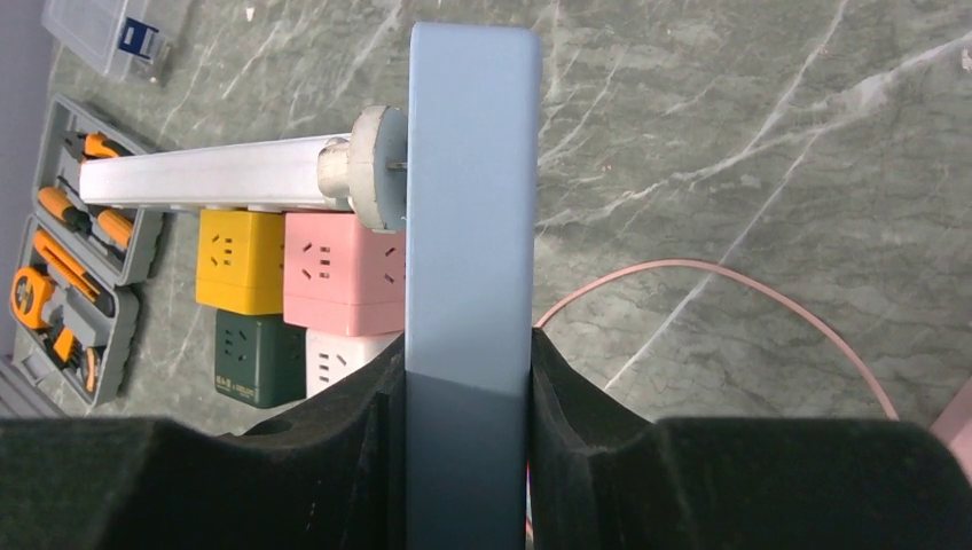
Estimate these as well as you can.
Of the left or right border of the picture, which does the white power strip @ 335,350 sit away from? Right
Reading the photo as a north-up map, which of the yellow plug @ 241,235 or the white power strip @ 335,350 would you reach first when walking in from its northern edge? The yellow plug
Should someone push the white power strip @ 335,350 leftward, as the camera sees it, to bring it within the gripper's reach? No
